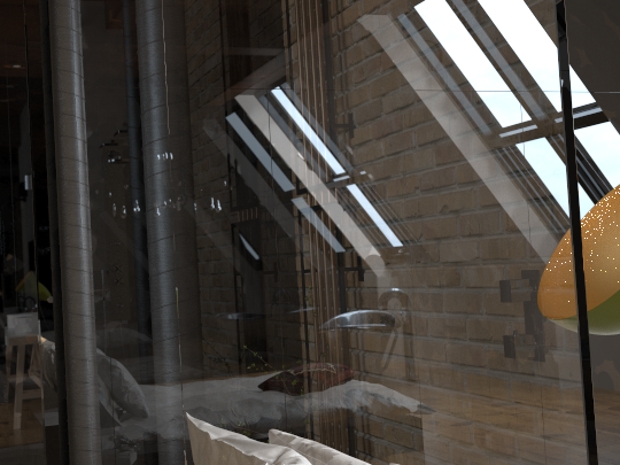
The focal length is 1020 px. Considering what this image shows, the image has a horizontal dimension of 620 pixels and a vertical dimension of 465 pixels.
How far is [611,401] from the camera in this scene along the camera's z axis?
5.14 metres

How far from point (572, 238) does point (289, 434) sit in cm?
76

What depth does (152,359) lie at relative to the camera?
236 centimetres

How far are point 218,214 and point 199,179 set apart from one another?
0.14 m

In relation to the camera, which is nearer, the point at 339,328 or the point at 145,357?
the point at 339,328

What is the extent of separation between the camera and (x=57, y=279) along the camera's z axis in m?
4.26

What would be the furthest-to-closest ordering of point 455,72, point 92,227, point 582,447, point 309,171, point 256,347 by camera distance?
point 92,227
point 256,347
point 309,171
point 455,72
point 582,447

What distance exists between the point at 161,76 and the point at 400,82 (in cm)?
118

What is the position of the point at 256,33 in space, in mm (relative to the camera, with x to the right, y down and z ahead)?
(-78, -292, 1495)

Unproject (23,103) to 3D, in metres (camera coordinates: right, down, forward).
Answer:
(-1.17, -0.53, 4.25)

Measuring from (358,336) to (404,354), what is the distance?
0.13 metres

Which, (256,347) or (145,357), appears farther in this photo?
(145,357)

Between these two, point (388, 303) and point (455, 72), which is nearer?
point (455, 72)

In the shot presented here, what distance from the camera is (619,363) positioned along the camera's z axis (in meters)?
5.16

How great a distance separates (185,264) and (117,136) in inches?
31.0

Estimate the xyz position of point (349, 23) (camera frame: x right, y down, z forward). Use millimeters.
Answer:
(45, -239, 1158)

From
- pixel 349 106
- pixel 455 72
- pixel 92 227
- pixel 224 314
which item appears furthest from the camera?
pixel 92 227

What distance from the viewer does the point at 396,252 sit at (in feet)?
3.49

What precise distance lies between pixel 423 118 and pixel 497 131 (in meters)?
0.14

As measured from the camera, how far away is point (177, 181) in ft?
6.68

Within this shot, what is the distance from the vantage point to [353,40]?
1.15m

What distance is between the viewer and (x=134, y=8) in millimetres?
2380

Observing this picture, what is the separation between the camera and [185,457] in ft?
6.81
